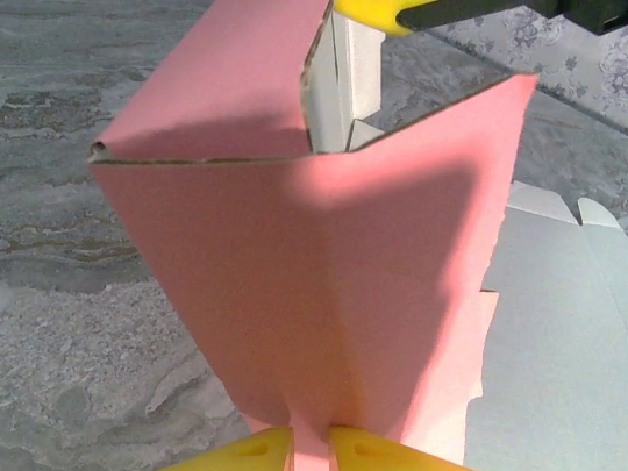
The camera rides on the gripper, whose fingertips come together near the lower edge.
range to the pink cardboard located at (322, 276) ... 59 mm
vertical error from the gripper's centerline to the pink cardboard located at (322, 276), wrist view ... up 47 mm
